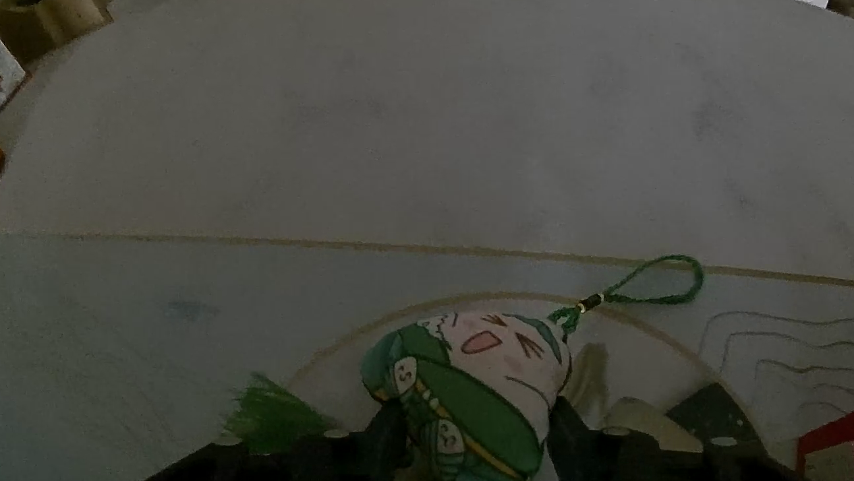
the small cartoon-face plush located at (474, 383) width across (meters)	0.049
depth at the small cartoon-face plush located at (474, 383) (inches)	4.6
